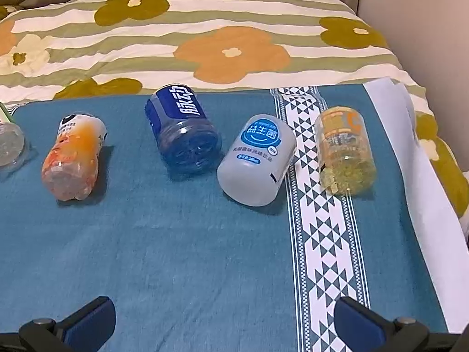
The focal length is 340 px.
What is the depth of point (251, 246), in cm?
32.0
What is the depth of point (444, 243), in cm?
25.8
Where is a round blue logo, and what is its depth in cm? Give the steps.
Pixel: (262, 135)
Endpoints: (242, 133), (278, 133)
Size in the image = 278 - 242 = 36 px
Physical size ≈ 3.5 cm
Depth = focal length * physical size / size in the image = 340 * 3.5 / 36 = 33.1 cm
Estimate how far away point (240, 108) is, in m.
0.42
